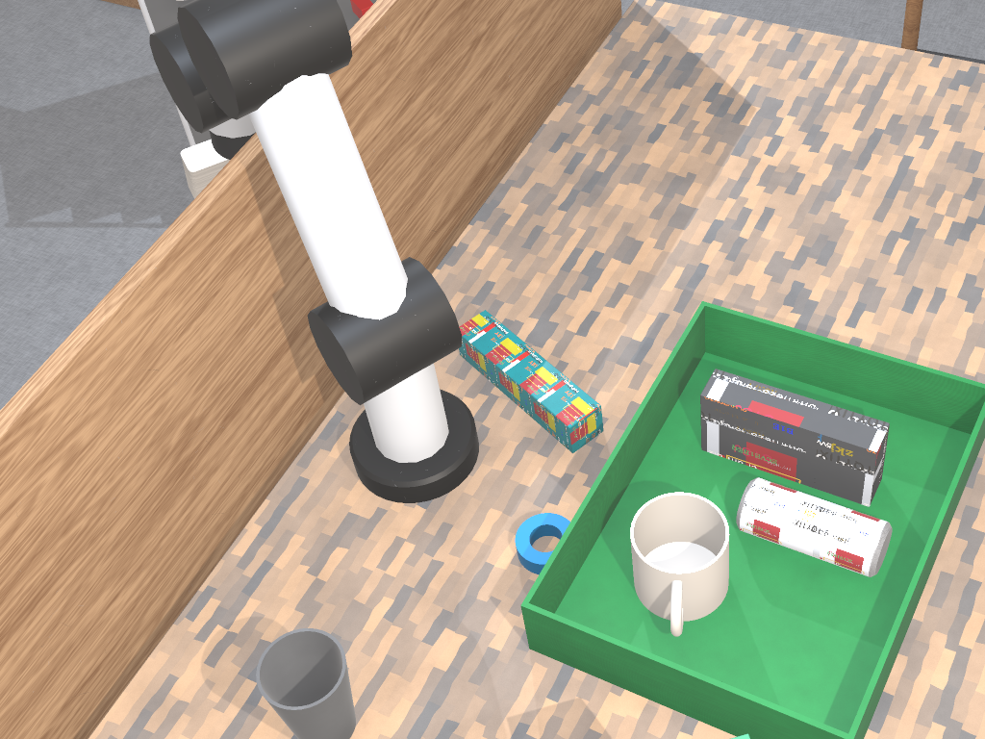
Seen from the camera, of the box at x=531, y=381 and the cup at x=305, y=681 the further one is the box.
Out of the spot at pixel x=309, y=710 and the spot at pixel x=163, y=582, the one further from the camera is the spot at pixel x=163, y=582.
The distance from the cup at x=305, y=681 to the box at x=531, y=381 is 1.3 feet.
The direct distance between the spot at pixel x=309, y=710 and the can at x=814, y=526 works out to 1.6 feet.
Measured from the camera, the can at x=814, y=526 is 4.2 feet away.
The spot at pixel x=859, y=695 is at a depth of 4.0 feet.
